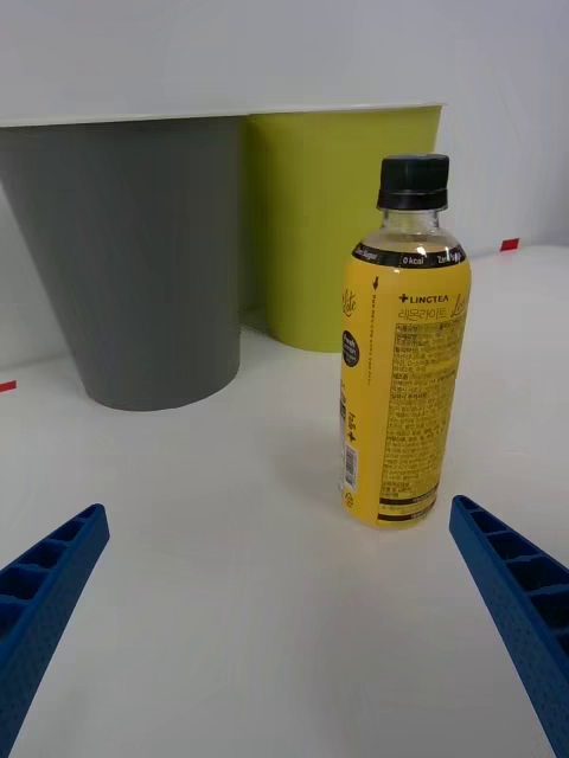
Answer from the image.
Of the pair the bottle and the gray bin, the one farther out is the gray bin.
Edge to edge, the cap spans 28 mm.
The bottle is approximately 59 mm in width.
